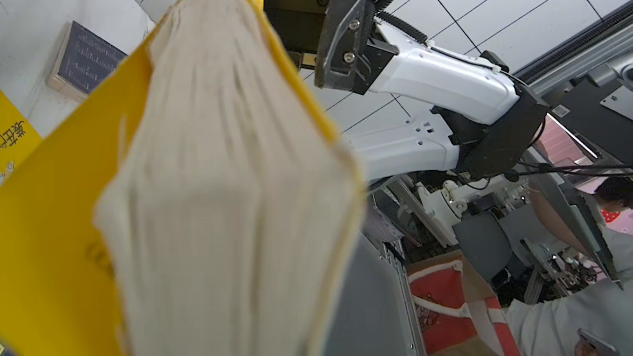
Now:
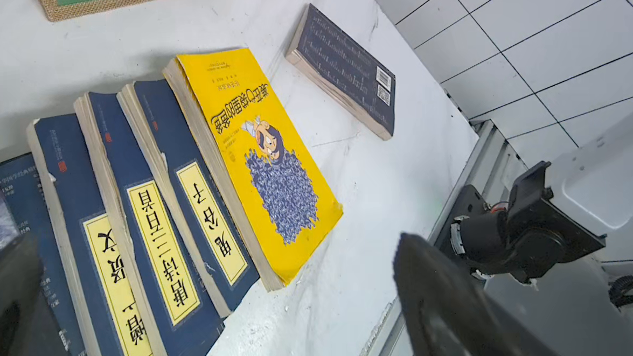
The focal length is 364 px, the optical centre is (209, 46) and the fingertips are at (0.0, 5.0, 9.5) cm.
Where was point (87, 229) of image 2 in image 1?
out of view
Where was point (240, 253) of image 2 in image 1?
out of view
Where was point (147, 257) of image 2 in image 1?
out of view
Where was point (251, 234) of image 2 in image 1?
[9, 311]
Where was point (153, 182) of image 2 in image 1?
out of view
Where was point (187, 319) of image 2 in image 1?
out of view
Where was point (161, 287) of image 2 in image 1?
out of view
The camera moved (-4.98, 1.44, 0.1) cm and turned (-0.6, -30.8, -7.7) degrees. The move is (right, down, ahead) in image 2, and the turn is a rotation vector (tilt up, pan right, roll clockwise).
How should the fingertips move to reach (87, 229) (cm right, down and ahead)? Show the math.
In image 1: out of view, so can't triangulate
Depth by eye: about 25.1 cm
Right of the camera: about -8.5 cm
Down from the camera: about 11.9 cm
Offset = (right, down, depth) - fingertips = (-8.5, 11.9, 25.1) - (0.0, 5.0, 9.5) = (-8.5, 6.9, 15.6) cm
Between the fingers? no
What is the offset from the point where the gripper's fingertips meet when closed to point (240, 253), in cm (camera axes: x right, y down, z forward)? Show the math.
In image 1: out of view, so can't triangulate
Depth by eye: about 30.6 cm
Right of the camera: about 2.5 cm
Down from the camera: about 16.4 cm
Offset = (right, down, depth) - fingertips = (2.5, 16.4, 30.6) - (0.0, 5.0, 9.5) = (2.5, 11.4, 21.1) cm
Between the fingers? no
